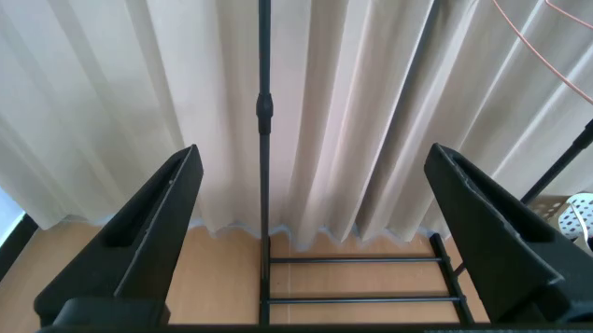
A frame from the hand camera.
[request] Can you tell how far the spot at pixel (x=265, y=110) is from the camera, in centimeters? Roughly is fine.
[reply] 60
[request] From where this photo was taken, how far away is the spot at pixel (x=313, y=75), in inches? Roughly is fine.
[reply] 31
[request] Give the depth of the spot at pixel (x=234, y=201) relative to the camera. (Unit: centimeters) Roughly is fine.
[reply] 124
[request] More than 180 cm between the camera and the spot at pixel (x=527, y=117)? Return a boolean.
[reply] False
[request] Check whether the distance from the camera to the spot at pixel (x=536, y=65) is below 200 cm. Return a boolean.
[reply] True
